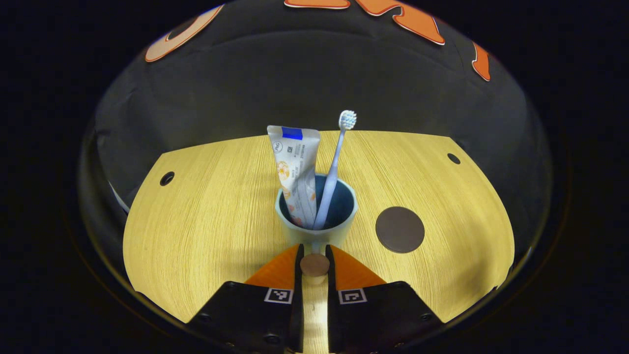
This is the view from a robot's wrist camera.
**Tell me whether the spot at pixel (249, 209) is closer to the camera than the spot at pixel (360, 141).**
yes

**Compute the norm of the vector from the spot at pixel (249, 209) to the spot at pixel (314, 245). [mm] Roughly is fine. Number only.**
156

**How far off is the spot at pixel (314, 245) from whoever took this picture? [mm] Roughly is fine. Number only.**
139

